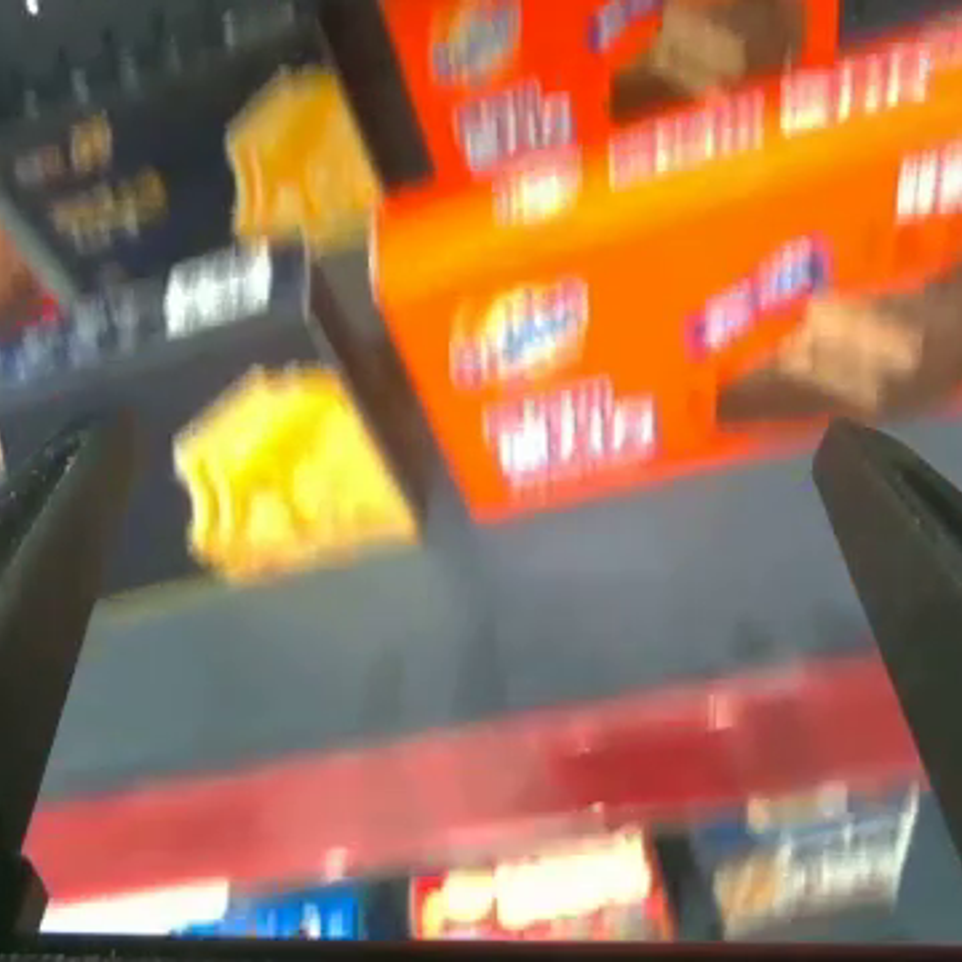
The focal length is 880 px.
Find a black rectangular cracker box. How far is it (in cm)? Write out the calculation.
Location: (183, 164)
Edges: (37, 228), (351, 120)
Size in pixels = √((351 - 37)² + (228 - 120)²) = 332 px
Real size ≈ 15.8 cm
Depth = focal length × real size / size in pixels = 880 × 15.8 / 332 = 41.9 cm
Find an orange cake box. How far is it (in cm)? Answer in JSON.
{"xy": [789, 265], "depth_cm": 22.3}
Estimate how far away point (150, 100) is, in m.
0.37
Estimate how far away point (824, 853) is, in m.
0.46
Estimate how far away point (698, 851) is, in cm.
46.6
